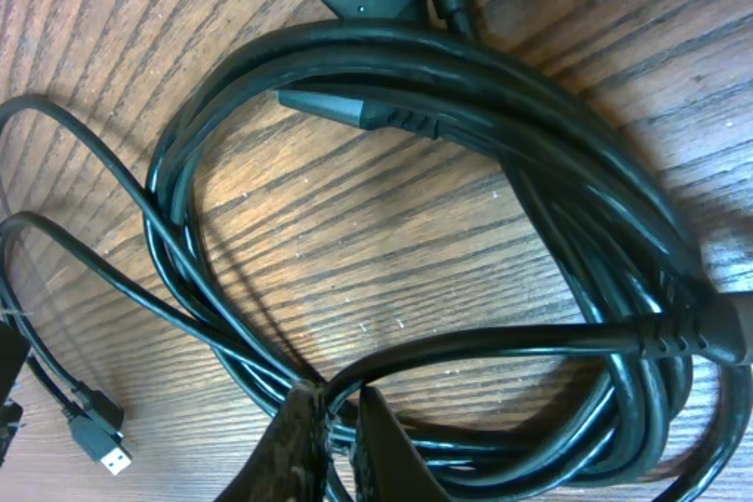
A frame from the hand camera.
Moving forward 5.5 centimeters along where it's aimed, does the hand stay short of the connector at pixel x=99, y=443?
Options: Yes | No
=> Yes
How do I reposition the tool tip sideways and up or down so it's aimed at the connector at pixel x=99, y=443?
Options: 14 centimeters to the left and 14 centimeters down | 14 centimeters to the right and 14 centimeters up | 14 centimeters to the left and 14 centimeters up | 14 centimeters to the right and 14 centimeters down
=> 14 centimeters to the left and 14 centimeters down
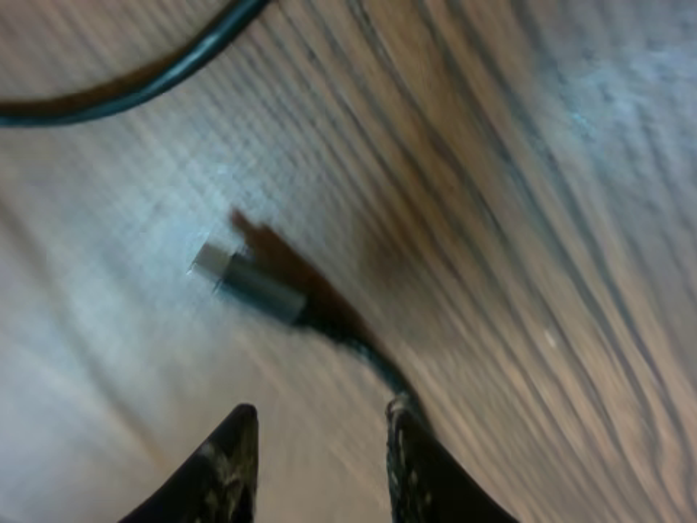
Moving forward 2 centimeters along where it's aimed, does the hand stay short of the grey-sleeved plug?
Options: Yes | No
=> Yes
How do I reposition the tool tip sideways and up or down so it's aimed at the grey-sleeved plug?
Options: 2 centimeters to the left and 2 centimeters up | 2 centimeters to the right and 2 centimeters up
=> 2 centimeters to the left and 2 centimeters up
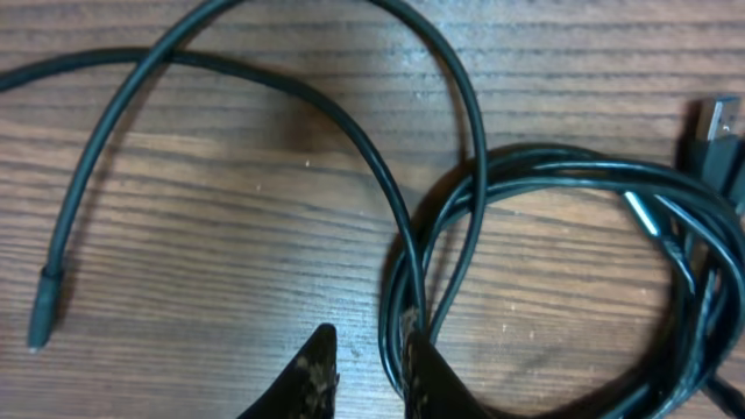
Moving forward 6 centimeters along where it's aimed, does the hand stay short of the connector at pixel x=50, y=281?
Options: No | Yes
=> No
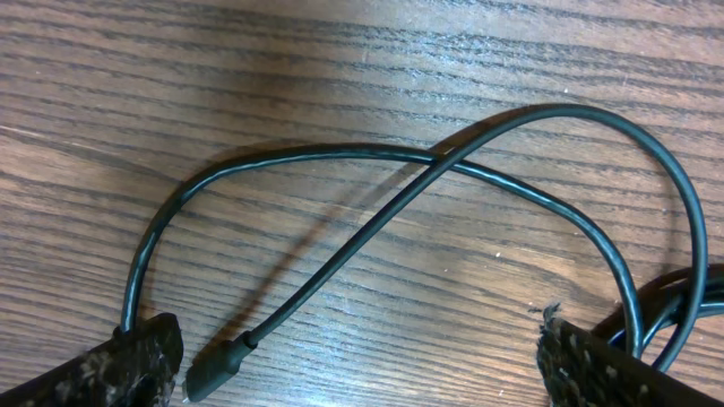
Moving forward 0.81 centimeters along where it's aimed, does the hand stay short of the connector?
Options: No | Yes
=> Yes
